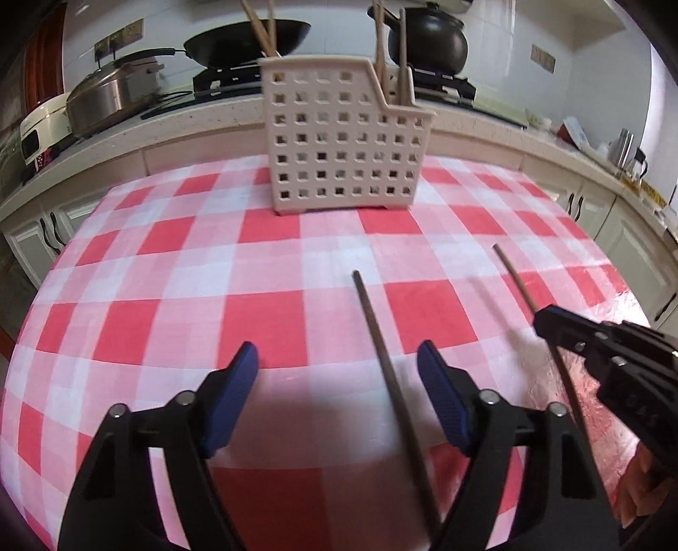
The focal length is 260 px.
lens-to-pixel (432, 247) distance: 8.7 inches
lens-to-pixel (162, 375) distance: 5.0 inches
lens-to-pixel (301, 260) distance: 7.9 inches
